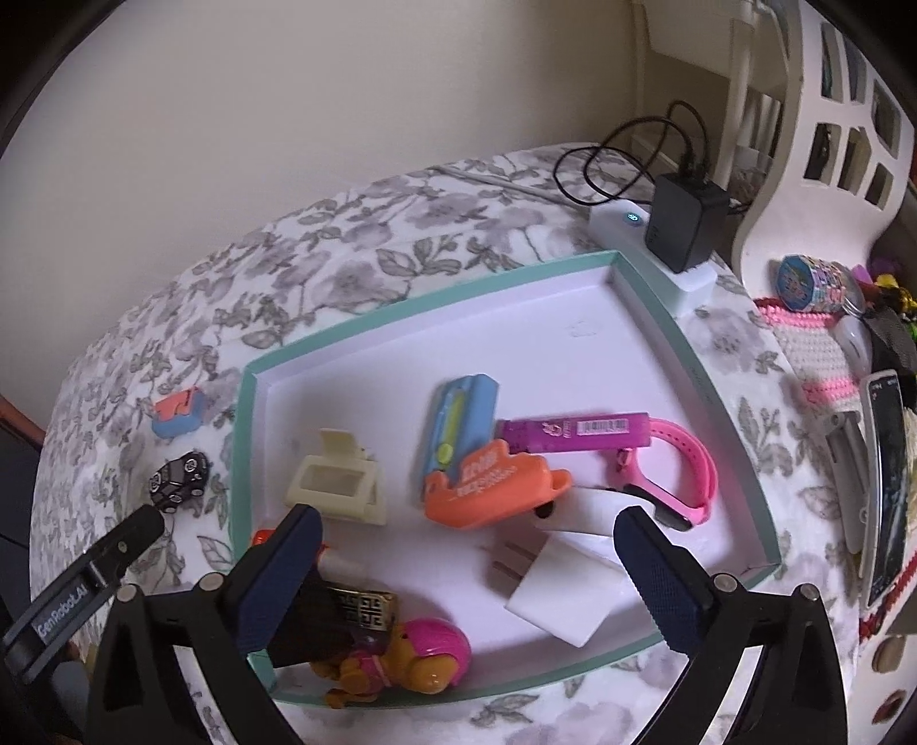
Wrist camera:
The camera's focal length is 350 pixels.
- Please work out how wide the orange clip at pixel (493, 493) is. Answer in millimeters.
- approx. 33 millimeters
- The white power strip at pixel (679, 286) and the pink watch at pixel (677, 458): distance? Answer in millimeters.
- approx. 121 millimeters
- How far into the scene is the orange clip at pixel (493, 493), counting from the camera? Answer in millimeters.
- approx. 142 millimeters
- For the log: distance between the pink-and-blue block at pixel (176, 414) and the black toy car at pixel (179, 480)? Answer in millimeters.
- approx. 71 millimeters
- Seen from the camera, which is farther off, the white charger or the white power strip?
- the white power strip
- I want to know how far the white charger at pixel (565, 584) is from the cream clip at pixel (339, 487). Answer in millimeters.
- approx. 125 millimeters
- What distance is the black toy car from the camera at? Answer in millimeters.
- approx. 210 millimeters
